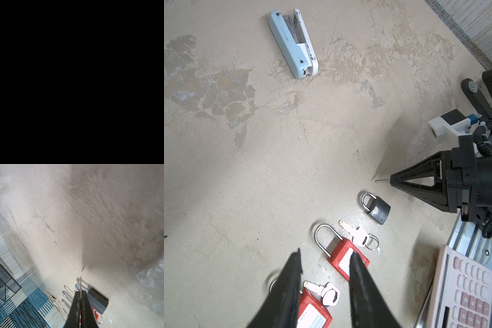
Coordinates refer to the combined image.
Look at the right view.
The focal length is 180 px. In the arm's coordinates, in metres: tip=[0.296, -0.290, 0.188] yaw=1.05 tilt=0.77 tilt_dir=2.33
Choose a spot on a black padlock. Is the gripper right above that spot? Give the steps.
Black padlock: pixel (378, 211)
Where the gripper would land: (291, 231)
Error right in the picture ≈ 0.135 m
Error up in the picture ≈ 0.023 m
Picture right, in the arm's axes = (cos(yaw), sin(yaw)) = (cos(1.05), sin(1.05)) = (0.498, 0.867)
Picture up, in the arm's axes = (-sin(yaw), cos(yaw)) = (-0.867, 0.498)
Move = error right · picture right + error up · picture up = 0.135 · (0.498, 0.867) + 0.023 · (-0.867, 0.498) = (0.047, 0.128) m
Goal = tip + move = (0.296, -0.290) + (0.047, 0.128) = (0.343, -0.162) m
Length of the move = √(0.047² + 0.128²) = 0.136 m
Lined up (within 0.02 m)? 0.136 ≥ 0.02, so no
